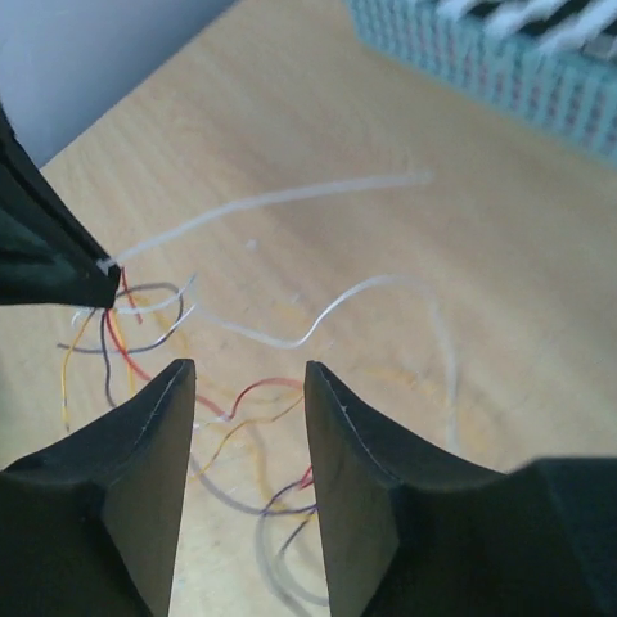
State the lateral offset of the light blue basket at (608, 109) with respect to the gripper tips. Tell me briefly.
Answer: Approximately 22.6 cm to the right.
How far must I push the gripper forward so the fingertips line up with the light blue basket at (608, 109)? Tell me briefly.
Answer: About 22.3 cm along the axis.
